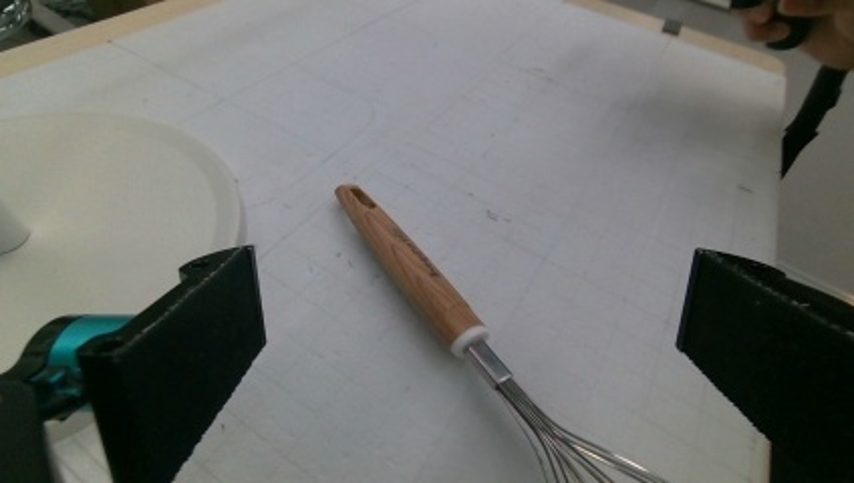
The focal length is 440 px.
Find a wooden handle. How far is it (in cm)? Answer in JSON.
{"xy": [432, 294], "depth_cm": 19.8}
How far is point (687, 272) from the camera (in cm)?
25.8
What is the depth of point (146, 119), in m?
0.274
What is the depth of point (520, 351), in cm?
21.1
